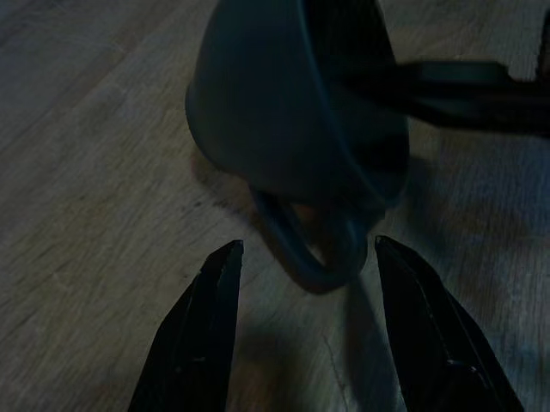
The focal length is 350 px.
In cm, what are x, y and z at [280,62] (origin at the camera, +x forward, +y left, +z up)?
(8.2, -0.1, 3.4)

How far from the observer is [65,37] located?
0.744ft

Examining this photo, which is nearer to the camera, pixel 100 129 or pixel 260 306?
pixel 260 306

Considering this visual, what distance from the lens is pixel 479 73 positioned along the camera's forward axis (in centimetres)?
9.8

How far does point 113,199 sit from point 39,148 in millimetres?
57

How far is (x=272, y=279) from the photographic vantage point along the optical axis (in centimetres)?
13.5

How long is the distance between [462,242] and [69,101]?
0.213 m

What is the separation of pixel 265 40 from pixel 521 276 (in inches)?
4.88

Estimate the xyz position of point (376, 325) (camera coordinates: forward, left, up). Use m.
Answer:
(0.125, -0.036, -0.044)

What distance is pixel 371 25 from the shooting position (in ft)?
0.430

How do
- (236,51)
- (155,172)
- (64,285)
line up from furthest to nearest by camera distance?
1. (155,172)
2. (64,285)
3. (236,51)

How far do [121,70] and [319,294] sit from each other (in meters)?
0.174

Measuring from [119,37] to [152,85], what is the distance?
0.190 ft

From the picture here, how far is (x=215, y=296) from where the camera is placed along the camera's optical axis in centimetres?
8.0

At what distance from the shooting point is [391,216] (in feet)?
0.479

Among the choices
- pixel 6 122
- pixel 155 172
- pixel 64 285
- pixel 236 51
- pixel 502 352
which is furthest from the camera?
pixel 6 122

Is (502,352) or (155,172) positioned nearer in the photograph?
(502,352)

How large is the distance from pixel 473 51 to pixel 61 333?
0.807 ft

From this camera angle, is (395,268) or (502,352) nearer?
(395,268)

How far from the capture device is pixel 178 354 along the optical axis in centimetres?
6.7

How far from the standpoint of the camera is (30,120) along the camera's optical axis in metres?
0.188

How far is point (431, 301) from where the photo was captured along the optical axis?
0.075 meters

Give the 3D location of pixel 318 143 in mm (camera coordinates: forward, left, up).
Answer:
(87, -10, 15)
